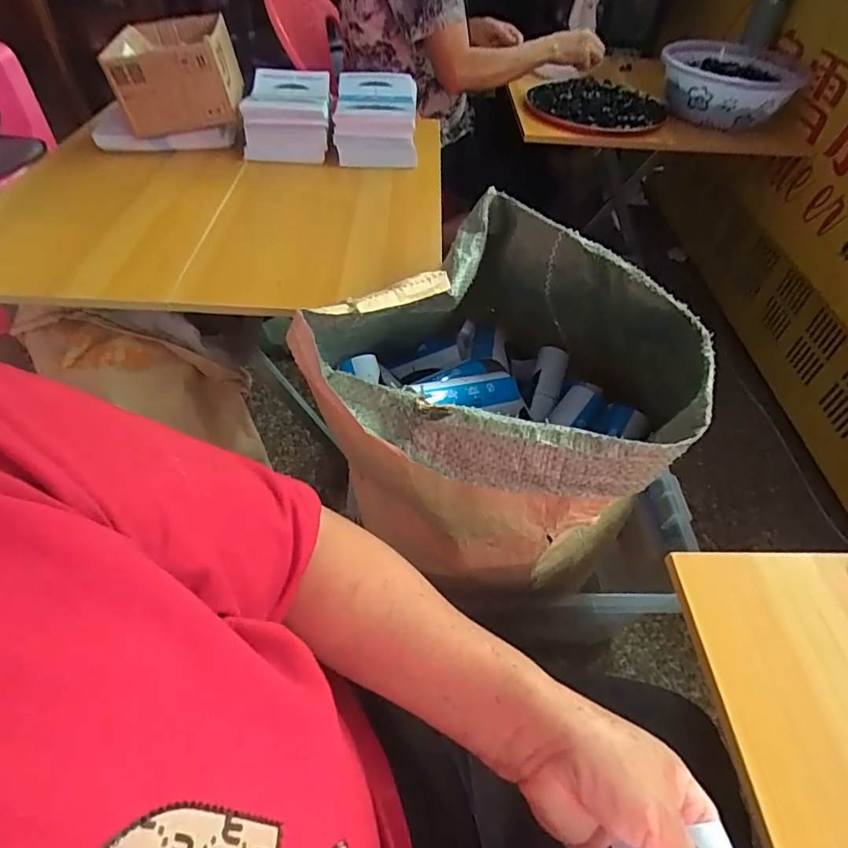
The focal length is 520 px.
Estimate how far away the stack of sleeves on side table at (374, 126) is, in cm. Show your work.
Edge pixels: (374, 72), (374, 168)
Actual size ≈ 15.6 cm
Size in the image = 168 - 72 = 96 px
Distance from the camera = focal length * actual size / size in the image = 520 * 15.6 / 96 = 84.5 cm
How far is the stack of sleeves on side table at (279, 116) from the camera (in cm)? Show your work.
Edge pixels: (284, 69), (284, 162)
Actual size ≈ 14.6 cm
Size in the image = 162 - 69 = 93 px
Distance from the camera = focal length * actual size / size in the image = 520 * 14.6 / 93 = 81.6 cm
